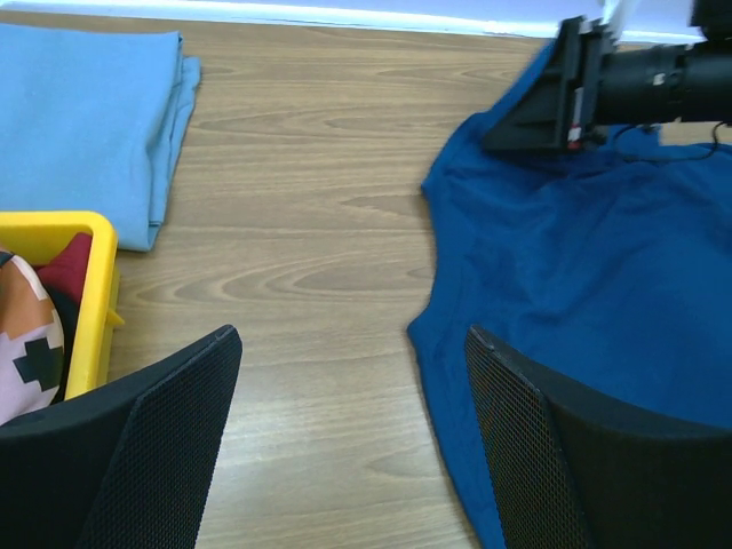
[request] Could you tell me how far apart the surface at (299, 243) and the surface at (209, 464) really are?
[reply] About 271 mm.
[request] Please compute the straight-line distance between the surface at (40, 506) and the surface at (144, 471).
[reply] About 27 mm.
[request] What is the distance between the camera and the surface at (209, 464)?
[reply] About 122 mm.
